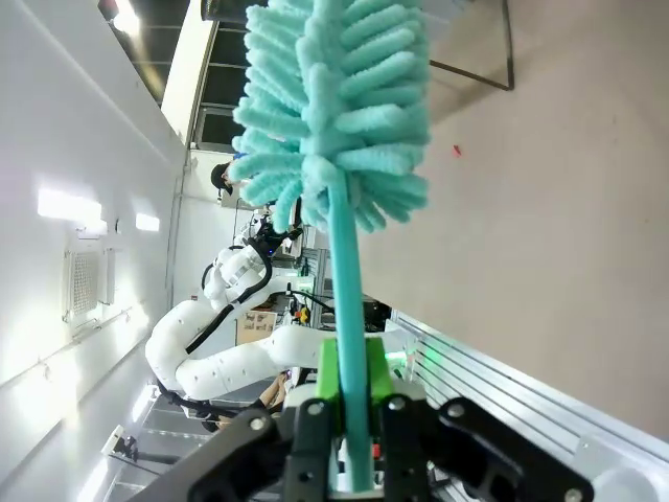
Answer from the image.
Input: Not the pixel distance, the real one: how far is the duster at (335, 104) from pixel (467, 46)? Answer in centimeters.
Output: About 59.7 centimeters.
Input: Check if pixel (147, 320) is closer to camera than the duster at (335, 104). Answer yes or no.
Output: No.
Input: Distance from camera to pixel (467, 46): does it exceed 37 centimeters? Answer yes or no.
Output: Yes.
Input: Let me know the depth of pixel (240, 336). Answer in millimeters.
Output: About 3451 millimeters.
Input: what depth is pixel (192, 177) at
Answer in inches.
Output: About 206.7 inches.
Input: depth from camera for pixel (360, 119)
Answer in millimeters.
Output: About 126 millimeters.
